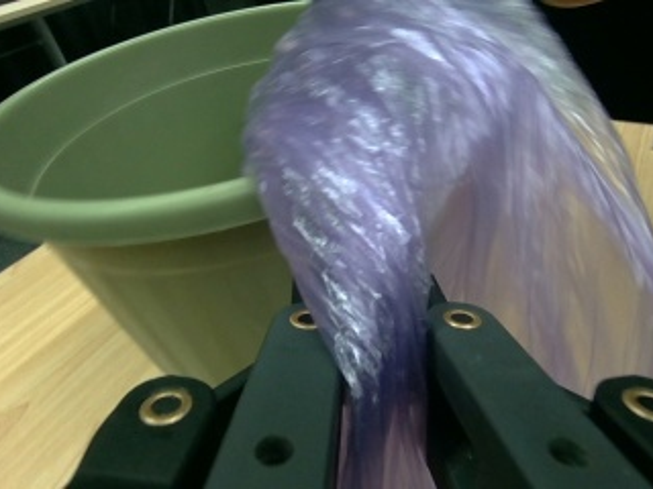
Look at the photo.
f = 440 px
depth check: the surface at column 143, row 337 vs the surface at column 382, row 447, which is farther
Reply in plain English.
Between the surface at column 143, row 337 and the surface at column 382, row 447, the object deeper in the scene is the surface at column 143, row 337.

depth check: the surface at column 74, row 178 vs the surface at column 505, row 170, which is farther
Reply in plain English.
Between the surface at column 74, row 178 and the surface at column 505, row 170, the object deeper in the scene is the surface at column 74, row 178.

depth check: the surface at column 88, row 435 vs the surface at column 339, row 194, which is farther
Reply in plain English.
Between the surface at column 88, row 435 and the surface at column 339, row 194, the object deeper in the scene is the surface at column 88, row 435.

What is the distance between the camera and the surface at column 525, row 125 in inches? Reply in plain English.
The surface at column 525, row 125 appears at a camera distance of 5.1 in.

